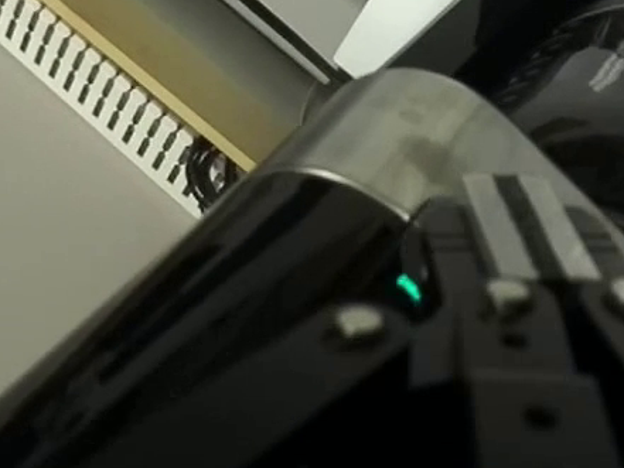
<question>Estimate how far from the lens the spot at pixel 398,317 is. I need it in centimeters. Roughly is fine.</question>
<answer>Depth: 13 centimeters.</answer>
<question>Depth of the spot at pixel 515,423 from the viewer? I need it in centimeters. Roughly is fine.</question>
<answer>Close to 10 centimeters.</answer>
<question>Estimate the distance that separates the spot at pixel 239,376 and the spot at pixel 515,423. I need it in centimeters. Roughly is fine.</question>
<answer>About 3 centimeters.</answer>
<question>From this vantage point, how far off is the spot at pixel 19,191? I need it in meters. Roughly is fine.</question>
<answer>Roughly 0.63 meters.</answer>
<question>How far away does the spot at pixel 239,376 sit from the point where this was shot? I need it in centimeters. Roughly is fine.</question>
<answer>Roughly 11 centimeters.</answer>
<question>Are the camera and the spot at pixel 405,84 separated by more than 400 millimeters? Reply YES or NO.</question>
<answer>NO</answer>
